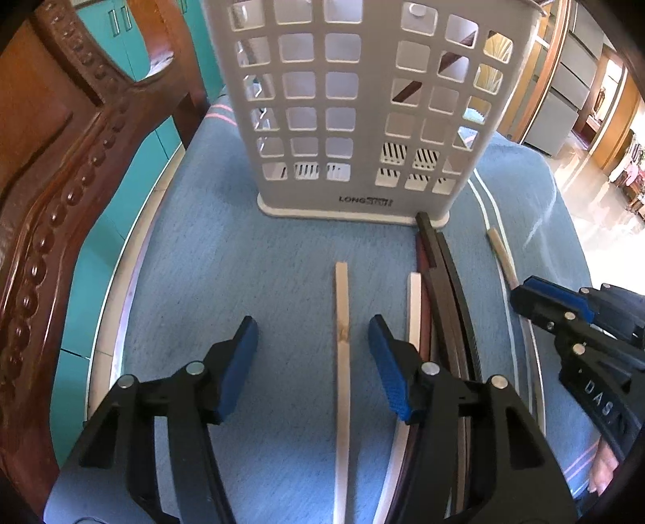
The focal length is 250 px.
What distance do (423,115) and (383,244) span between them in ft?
0.24

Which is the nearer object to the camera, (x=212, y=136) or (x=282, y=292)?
(x=282, y=292)

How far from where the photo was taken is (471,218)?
0.14 m

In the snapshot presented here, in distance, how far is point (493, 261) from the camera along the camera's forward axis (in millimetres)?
126

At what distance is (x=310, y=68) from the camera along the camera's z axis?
0.07 metres

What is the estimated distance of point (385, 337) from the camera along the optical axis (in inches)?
3.76

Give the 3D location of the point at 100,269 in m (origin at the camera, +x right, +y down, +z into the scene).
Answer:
(-0.937, 0.036, 0.804)

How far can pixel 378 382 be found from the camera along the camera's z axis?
0.10m

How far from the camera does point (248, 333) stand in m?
0.10

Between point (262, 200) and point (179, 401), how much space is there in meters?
0.12

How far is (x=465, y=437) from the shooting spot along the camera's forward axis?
0.07 metres

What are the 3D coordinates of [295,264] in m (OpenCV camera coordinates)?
(-0.009, 0.001, 0.131)

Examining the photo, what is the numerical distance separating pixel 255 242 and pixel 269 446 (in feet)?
0.35

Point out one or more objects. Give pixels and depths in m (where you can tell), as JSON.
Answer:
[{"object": "dark stick", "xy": [407, 91]}, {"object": "white slotted utensil holder", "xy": [355, 109]}, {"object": "blue cloth", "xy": [226, 274], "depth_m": 0.128}, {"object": "pale wooden chopstick", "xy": [342, 363], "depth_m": 0.105}]

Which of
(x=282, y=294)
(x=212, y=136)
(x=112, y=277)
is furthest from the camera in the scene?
(x=112, y=277)

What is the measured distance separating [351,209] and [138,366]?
152 millimetres

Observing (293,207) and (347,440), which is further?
(293,207)

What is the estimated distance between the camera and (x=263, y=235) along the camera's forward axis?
0.14 metres
